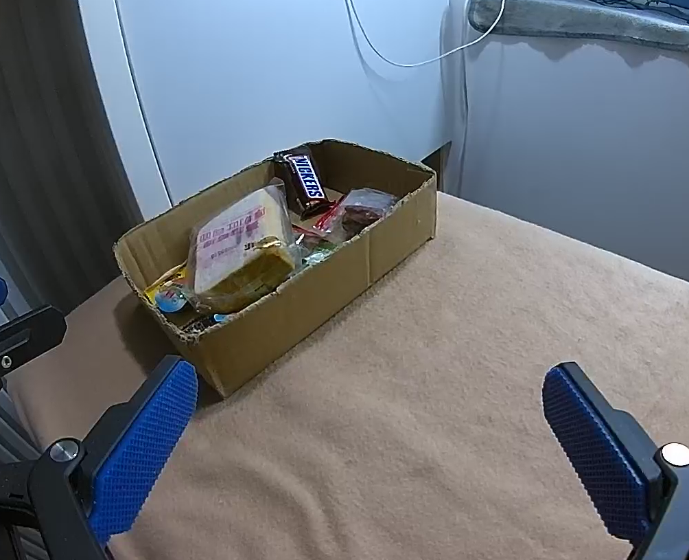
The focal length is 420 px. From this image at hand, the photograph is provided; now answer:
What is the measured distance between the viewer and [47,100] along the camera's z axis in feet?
1.243

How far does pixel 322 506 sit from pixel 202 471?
0.080m

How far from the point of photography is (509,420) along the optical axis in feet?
0.797

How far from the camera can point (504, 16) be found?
619 mm

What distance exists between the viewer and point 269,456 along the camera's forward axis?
0.800 ft

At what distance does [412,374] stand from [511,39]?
0.676m

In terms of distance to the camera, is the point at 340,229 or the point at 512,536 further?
the point at 340,229

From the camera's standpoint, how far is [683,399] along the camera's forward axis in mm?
218

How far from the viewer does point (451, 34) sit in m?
0.703

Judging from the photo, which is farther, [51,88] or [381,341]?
[51,88]

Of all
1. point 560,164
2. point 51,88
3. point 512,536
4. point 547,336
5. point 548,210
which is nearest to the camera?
point 512,536

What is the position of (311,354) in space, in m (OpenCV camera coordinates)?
(-0.024, 0.054, 0.305)

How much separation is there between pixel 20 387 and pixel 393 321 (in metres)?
0.344

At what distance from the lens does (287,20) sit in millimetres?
453

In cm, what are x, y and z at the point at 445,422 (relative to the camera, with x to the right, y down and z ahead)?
(6.2, 9.1, 25.1)

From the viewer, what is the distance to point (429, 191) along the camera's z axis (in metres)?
0.356

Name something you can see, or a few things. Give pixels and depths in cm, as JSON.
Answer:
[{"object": "white cabinet", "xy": [260, 36], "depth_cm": 43.6}, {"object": "bread", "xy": [239, 249], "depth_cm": 32.2}, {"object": "box", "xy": [308, 304], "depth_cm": 29.7}]

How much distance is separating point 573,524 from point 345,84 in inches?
23.39
